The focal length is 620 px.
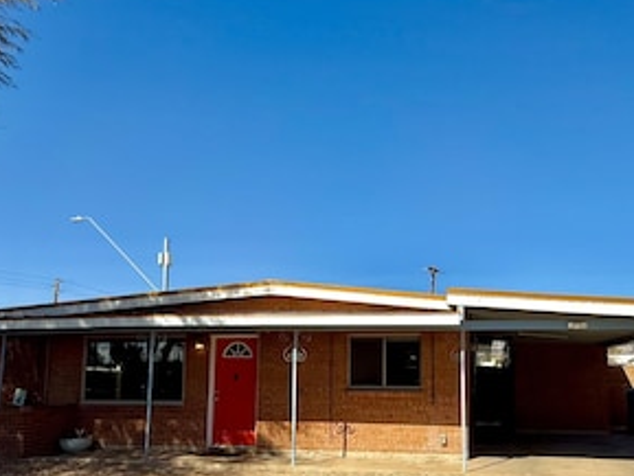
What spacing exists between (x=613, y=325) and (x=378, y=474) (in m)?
4.33

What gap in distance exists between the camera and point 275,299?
11.8m

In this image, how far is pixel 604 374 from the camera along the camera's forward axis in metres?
15.2

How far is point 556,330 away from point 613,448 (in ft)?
14.7

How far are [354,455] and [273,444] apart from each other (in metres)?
1.57

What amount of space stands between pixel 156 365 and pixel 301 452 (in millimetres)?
3450

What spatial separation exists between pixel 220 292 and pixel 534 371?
8.96 m

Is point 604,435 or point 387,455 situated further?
point 604,435

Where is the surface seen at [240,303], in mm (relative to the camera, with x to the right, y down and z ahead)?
(-1392, 1335, 11913)

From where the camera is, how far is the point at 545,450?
1165cm

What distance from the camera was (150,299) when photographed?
11906 millimetres

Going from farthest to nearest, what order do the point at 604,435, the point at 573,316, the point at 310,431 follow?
the point at 604,435 → the point at 310,431 → the point at 573,316

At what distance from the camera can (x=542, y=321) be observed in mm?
9496

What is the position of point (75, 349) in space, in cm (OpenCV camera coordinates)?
(-484, 240, 1309)

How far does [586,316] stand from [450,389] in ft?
9.22

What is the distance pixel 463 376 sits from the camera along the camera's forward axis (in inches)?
392

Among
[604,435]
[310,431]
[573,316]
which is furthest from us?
[604,435]

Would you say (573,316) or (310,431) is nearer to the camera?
(573,316)

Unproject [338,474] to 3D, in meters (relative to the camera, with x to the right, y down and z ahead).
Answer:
(0.36, 3.73, 9.23)

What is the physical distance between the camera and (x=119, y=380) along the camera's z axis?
1266 centimetres

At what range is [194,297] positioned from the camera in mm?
11856

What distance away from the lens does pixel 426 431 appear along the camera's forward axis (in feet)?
35.1
